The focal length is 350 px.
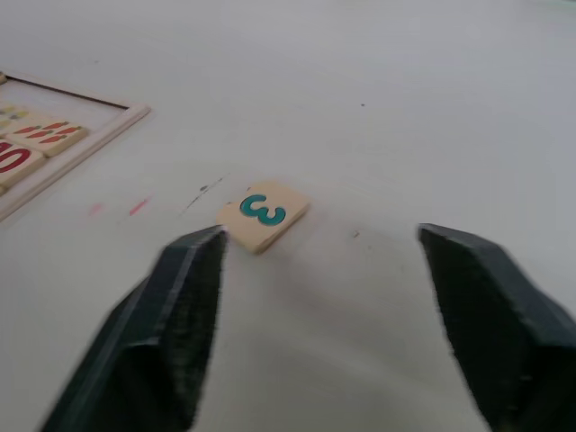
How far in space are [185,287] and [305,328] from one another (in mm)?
57

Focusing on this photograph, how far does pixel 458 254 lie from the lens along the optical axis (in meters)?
0.080

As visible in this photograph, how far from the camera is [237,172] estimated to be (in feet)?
0.571

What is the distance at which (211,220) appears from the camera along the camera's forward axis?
152 millimetres

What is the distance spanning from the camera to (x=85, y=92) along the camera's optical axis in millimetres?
233

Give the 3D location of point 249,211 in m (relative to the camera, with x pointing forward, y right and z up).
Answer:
(0.148, -0.016, 0.002)

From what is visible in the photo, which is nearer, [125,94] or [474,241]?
[474,241]

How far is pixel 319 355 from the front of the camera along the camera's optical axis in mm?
107

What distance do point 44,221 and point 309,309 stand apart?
0.122m

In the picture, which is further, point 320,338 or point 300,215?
point 300,215

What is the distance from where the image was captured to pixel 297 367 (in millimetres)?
105

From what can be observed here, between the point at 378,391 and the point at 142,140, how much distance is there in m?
0.171

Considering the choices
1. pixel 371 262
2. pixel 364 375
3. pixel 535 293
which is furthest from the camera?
pixel 371 262

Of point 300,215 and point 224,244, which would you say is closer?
point 224,244

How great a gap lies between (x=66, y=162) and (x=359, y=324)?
0.531 feet

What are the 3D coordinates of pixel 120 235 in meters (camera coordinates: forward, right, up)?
(0.147, -0.069, -0.008)

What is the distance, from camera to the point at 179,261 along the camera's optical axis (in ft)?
0.240

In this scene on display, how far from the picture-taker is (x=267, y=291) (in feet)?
0.414

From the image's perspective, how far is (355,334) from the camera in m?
0.112

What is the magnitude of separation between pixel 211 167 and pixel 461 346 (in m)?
0.136

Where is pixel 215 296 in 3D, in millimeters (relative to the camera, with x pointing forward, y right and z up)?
(90, -18, -20)

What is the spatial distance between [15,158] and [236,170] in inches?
4.41

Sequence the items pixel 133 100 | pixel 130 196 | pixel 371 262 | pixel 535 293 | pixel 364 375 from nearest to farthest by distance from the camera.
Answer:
pixel 535 293
pixel 364 375
pixel 371 262
pixel 130 196
pixel 133 100
